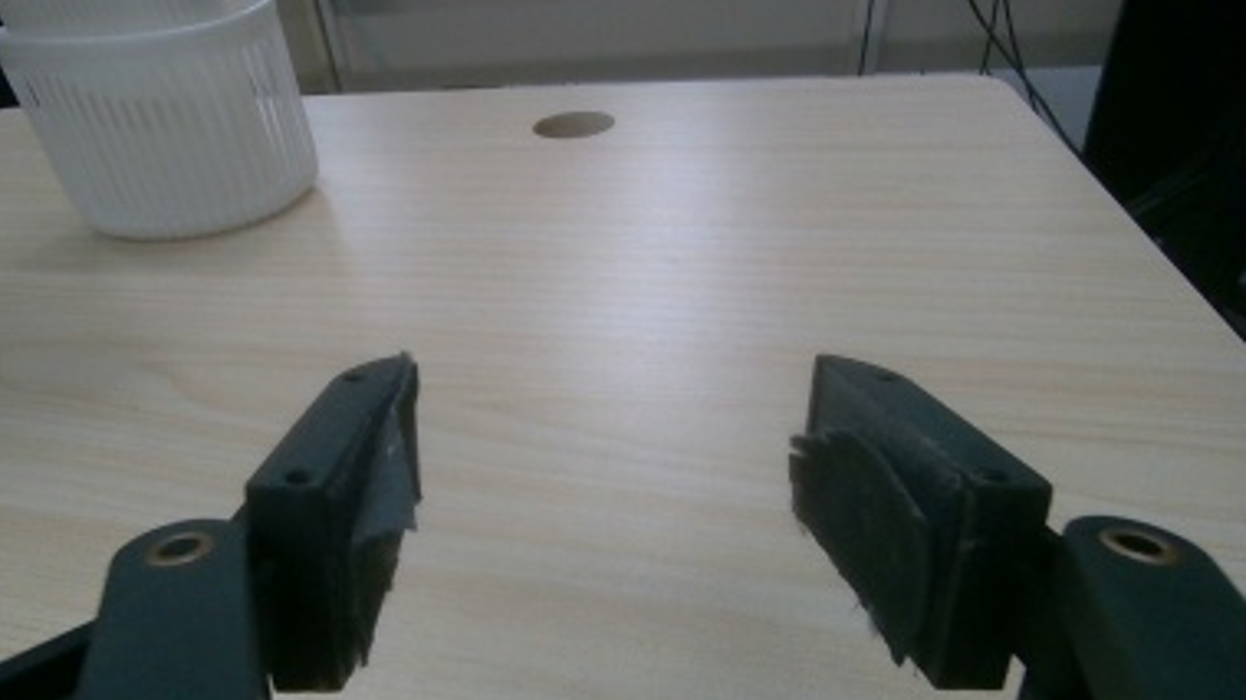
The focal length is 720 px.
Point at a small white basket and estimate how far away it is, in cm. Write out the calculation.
Pixel: (162, 110)
Endpoints: (40, 141), (300, 101)
Apparent span = √((300 - 40)² + (141 - 101)²) = 263 px
Physical span ≈ 11.9 cm
Depth = focal length · physical span / apparent span = 720 · 11.9 / 263 = 32.6 cm
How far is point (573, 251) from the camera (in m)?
0.30
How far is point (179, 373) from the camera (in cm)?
25.8
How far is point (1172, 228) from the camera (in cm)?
107.5
